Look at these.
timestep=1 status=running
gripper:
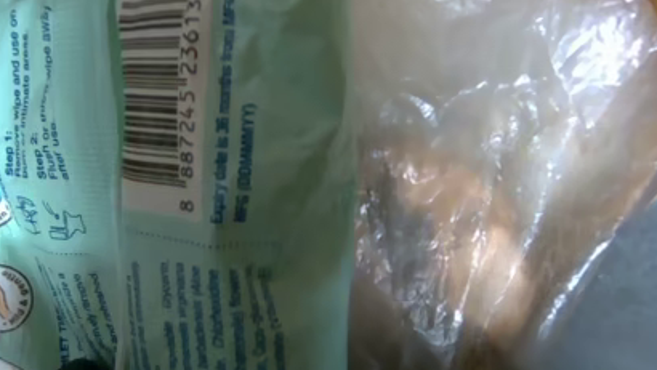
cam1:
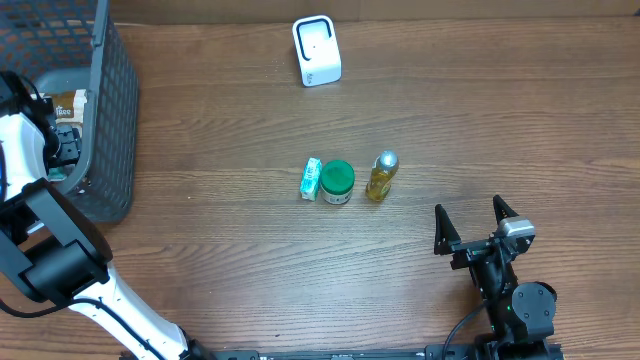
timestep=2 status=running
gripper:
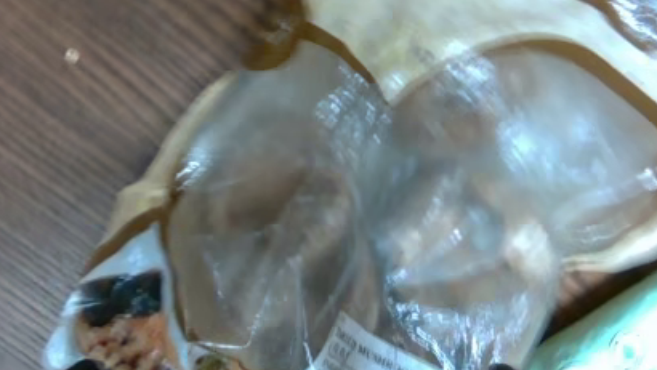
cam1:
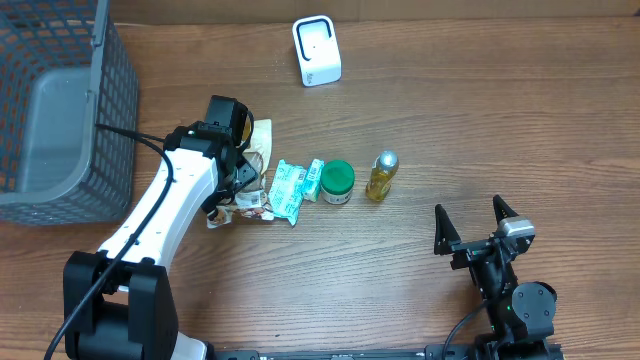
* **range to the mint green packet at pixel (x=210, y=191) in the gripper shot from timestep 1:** 67 mm.
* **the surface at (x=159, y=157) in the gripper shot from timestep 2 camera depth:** 160 mm.
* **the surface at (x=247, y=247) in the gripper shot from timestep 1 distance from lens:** 68 mm.
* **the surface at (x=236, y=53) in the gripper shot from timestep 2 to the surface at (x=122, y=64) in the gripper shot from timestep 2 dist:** 35 mm.
